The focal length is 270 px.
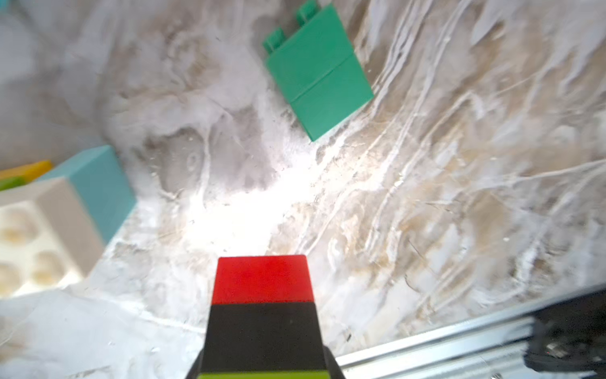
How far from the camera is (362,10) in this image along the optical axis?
13.1cm

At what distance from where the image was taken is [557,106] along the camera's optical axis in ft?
0.555

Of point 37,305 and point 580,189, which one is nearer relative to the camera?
point 37,305

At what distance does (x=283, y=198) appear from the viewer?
15.8cm

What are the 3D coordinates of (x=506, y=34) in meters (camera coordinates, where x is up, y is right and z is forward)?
(0.068, 0.094, 0.148)

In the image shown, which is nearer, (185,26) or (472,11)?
(185,26)

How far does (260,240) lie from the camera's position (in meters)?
0.166

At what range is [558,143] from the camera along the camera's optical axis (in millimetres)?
179

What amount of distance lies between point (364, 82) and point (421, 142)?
55 mm

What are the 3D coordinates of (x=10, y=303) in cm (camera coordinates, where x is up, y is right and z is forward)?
(-6.9, -19.0, 14.8)

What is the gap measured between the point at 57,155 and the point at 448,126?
0.676 ft

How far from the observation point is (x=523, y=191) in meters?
0.189

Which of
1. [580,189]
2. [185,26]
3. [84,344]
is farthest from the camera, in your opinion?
[580,189]

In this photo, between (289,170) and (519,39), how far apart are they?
0.124 meters

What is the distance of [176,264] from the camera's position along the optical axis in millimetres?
161

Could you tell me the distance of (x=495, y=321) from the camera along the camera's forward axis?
237 millimetres

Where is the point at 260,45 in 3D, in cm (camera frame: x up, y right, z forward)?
(6.1, -2.1, 12.7)

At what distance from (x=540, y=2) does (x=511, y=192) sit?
9.4 cm

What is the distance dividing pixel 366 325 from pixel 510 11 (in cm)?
19.3

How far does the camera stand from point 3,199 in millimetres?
78

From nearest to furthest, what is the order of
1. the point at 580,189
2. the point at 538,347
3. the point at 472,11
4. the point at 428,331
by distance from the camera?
the point at 472,11 < the point at 580,189 < the point at 428,331 < the point at 538,347

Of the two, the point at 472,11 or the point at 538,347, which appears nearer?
the point at 472,11

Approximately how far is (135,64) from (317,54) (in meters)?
0.082
